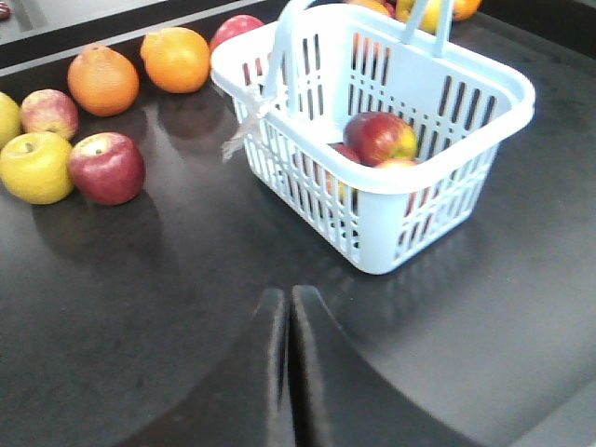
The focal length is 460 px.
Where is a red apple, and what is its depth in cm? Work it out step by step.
Location: (379, 135)
Opposite edges: (345, 143), (412, 130)
Apparent size = √((412 − 345)² + (143 − 130)²) = 68 px
True size ≈ 7.3 cm
Depth = focal length × true size ÷ apparent size = 460 × 7.3 ÷ 68 = 49.4 cm
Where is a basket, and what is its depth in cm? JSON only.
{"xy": [323, 72], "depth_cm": 56.4}
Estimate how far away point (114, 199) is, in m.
0.520
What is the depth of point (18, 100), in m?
0.664
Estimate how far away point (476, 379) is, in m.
0.368
